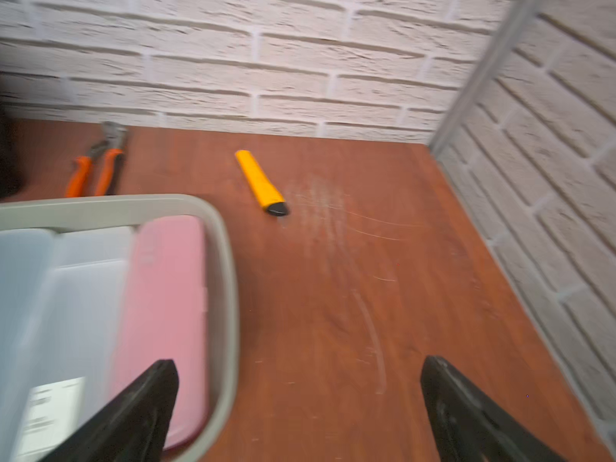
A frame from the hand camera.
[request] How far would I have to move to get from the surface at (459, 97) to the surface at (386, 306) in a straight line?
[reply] 424 millimeters.
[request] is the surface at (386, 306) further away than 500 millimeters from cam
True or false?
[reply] False.
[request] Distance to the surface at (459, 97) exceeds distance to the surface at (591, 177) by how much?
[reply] 191 millimeters.
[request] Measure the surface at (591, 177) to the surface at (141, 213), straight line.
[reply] 557 millimeters.
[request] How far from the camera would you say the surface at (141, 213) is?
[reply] 314 millimeters.
